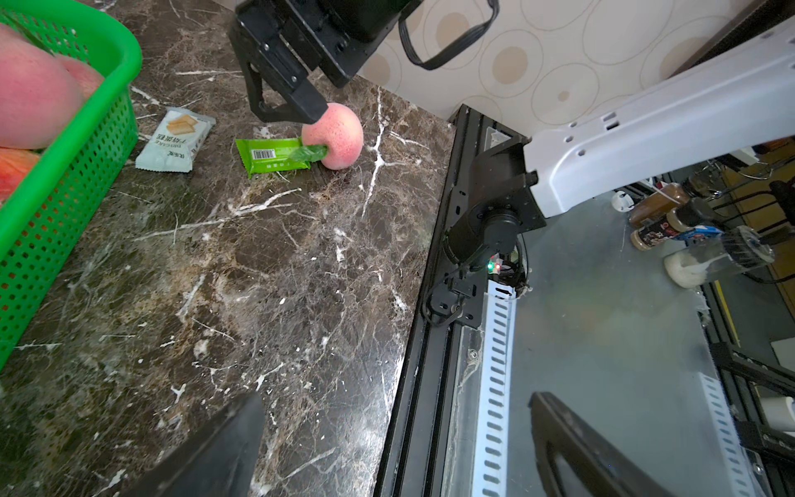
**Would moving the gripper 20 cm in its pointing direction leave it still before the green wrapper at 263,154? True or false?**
true

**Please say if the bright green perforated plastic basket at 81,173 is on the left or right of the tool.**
left

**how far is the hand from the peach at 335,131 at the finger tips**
30.6 cm

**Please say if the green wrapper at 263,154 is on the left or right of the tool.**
left

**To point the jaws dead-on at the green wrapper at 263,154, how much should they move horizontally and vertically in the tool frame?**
16.3 cm left; 2.7 cm up

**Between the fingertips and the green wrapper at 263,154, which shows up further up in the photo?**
the green wrapper at 263,154

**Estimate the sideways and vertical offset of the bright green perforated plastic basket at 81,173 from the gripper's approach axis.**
26.1 cm left; 3.4 cm up

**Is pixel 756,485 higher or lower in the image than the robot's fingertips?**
lower

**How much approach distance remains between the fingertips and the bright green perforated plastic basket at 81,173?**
17.0 cm

